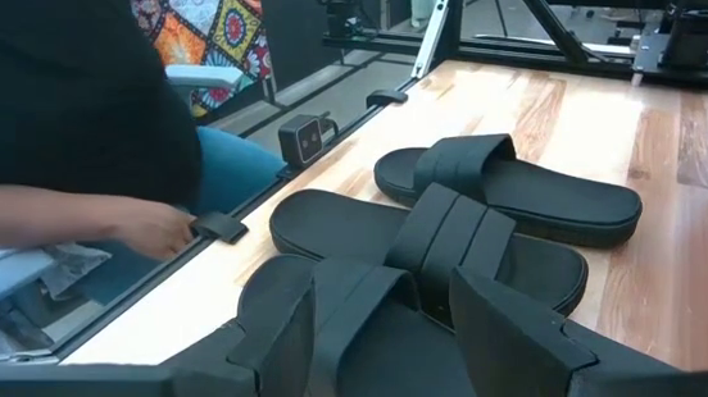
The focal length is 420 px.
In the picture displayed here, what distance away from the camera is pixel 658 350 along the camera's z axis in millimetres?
276

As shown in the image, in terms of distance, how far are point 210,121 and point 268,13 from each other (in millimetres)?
834

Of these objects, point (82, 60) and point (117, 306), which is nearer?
point (117, 306)

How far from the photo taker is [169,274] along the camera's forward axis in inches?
14.04

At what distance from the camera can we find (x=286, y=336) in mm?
71

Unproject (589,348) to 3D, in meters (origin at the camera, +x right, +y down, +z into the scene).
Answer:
(0.036, 0.023, 0.064)

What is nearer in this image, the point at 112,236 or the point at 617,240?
the point at 617,240

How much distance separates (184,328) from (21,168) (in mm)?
331

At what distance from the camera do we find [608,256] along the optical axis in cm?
35.0

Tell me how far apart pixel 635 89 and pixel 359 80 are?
2738 mm

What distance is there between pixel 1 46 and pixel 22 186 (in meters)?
0.15

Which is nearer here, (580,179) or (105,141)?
(580,179)

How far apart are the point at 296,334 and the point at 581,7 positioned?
50.13 inches

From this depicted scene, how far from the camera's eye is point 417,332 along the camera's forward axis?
26.2cm

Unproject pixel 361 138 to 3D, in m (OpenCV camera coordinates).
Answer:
(0.009, -0.078, 0.552)

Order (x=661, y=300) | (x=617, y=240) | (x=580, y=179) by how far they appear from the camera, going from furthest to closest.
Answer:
(x=580, y=179) → (x=617, y=240) → (x=661, y=300)

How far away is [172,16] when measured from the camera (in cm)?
223.4

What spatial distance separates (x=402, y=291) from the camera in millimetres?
277

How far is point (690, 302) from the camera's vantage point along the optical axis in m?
0.31

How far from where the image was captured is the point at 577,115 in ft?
1.88

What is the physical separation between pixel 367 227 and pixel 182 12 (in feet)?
7.84

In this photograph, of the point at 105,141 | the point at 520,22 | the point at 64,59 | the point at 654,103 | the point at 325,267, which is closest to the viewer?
the point at 325,267

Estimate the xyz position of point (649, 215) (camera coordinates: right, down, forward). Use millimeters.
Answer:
(276, 16, 391)
